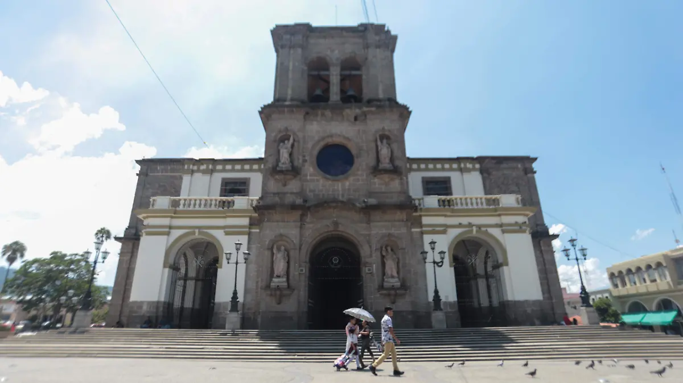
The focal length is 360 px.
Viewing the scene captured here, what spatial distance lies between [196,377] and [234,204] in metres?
15.0

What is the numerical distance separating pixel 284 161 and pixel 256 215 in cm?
365

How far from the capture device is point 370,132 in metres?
22.1

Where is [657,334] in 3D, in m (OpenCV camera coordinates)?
(13.68, 6.20, 15.56)

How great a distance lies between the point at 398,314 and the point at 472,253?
27.7 ft

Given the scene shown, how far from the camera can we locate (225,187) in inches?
1024

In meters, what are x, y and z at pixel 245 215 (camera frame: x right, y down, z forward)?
(-5.80, 1.42, 21.61)

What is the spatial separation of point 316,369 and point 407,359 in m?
3.66

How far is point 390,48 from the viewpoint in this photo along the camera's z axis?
24719 millimetres

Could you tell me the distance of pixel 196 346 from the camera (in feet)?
46.2

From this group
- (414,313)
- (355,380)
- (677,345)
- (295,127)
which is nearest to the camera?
(355,380)

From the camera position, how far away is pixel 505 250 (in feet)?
69.8

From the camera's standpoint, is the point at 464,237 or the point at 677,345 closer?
the point at 677,345

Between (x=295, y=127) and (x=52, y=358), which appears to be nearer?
(x=52, y=358)

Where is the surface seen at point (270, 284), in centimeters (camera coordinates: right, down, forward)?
(-368, 486, 1866)

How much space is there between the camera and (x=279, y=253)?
19.1m

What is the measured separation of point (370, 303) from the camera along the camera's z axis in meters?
18.5

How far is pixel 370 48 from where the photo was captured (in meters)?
24.3

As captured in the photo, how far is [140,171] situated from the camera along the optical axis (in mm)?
26391

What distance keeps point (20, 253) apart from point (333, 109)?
232ft

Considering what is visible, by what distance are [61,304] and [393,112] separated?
4338cm

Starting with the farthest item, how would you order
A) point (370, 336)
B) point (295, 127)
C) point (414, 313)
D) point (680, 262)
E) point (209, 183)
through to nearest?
point (680, 262) → point (209, 183) → point (295, 127) → point (414, 313) → point (370, 336)

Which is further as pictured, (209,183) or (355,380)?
(209,183)
